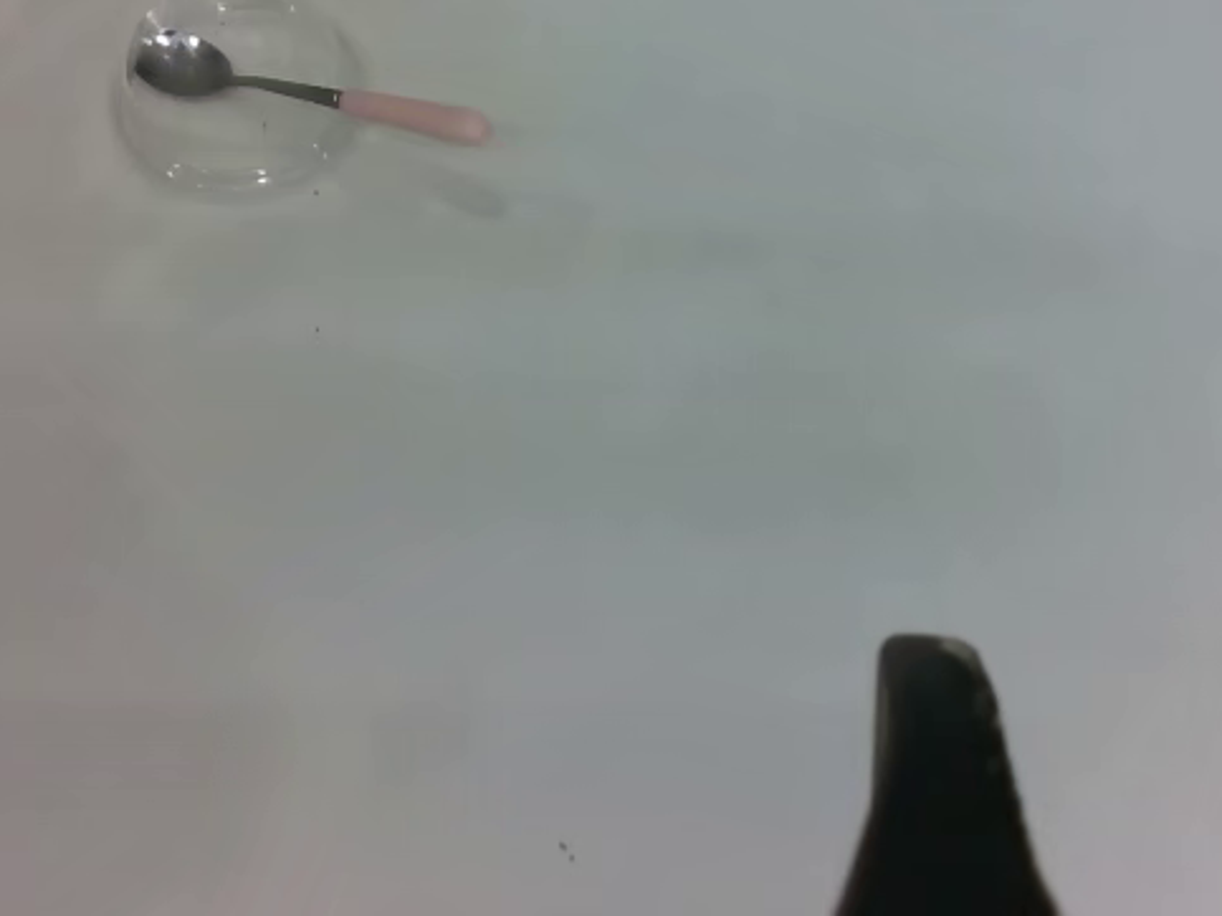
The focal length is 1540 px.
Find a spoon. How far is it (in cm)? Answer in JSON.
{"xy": [185, 67], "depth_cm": 56.2}
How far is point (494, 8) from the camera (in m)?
0.586
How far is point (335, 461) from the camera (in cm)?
49.5
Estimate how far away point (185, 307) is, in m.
0.519
